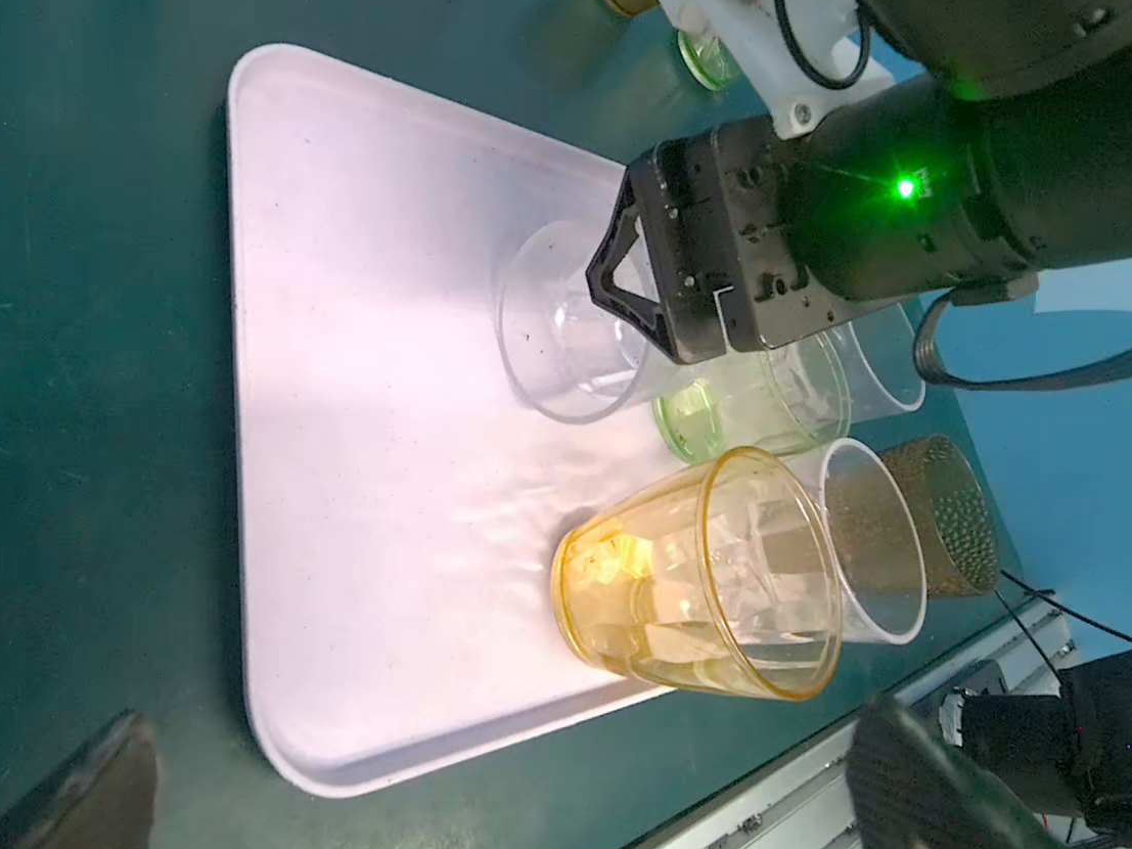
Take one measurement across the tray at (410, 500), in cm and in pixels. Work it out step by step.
True size ≈ 26.7 cm
Edges: (448, 102), (466, 757)
Size in pixels = √((466 − 448)² + (757 − 102)²) = 655 px
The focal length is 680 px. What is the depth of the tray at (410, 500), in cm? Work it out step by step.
Distance from the camera = focal length × true size ÷ size in pixels = 680 × 26.7 ÷ 655 = 27.7 cm
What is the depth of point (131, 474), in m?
0.210
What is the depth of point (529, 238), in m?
0.352
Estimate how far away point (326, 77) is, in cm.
30.3
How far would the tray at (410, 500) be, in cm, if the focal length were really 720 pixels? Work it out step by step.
Distance from the camera = focal length × true size ÷ size in pixels = 720 × 26.7 ÷ 655 = 29.3 cm
